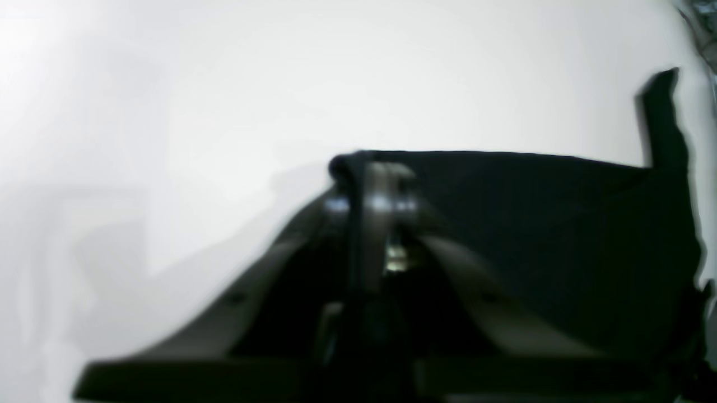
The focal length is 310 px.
how about the spot at (x=231, y=311), is it farther than 0.025 m from the camera
True or false?
true
